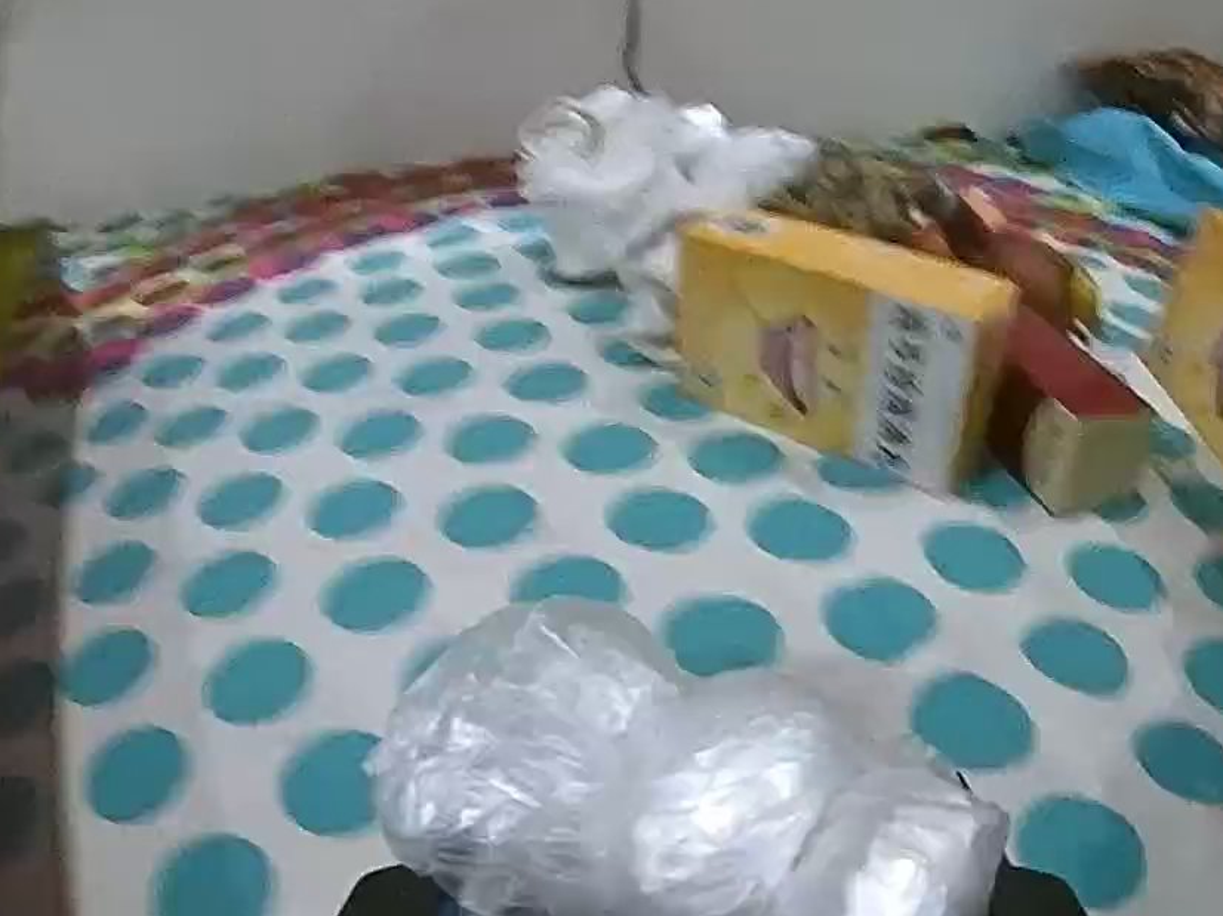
[INFO] the yellow carton seen at (858, 347) span across: 55mm.
[INFO] the yellow carton seen at (858, 347) depth: 217mm.
